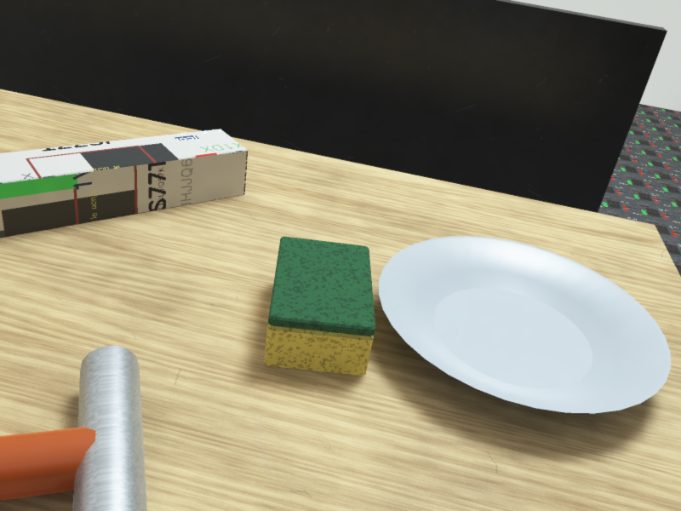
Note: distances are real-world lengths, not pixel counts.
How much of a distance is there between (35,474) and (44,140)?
0.38 m

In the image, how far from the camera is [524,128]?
78.4cm

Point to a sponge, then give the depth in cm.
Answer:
(321,307), 34.6 cm

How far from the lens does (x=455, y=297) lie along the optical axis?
0.43m

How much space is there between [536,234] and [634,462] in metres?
0.24

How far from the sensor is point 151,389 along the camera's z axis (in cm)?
32.6

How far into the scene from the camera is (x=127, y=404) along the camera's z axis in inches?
11.14

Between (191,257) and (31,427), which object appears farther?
(191,257)

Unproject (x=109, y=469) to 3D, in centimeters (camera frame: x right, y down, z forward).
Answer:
(-8.9, 8.2, 25.0)

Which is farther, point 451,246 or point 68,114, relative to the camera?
point 68,114

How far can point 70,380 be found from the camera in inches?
12.74

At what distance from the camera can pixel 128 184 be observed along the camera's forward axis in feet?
1.50

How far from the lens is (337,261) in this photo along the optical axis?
1.275ft

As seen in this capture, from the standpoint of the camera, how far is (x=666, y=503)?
309 mm

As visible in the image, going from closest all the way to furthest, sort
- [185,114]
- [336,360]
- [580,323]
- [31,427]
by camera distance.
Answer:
[31,427] → [336,360] → [580,323] → [185,114]

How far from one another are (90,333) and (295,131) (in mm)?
533

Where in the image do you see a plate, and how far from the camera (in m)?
[524, 324], 0.413 m

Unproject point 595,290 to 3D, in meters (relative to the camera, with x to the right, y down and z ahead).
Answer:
(0.170, 0.024, 0.435)

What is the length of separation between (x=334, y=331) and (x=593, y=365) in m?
0.16
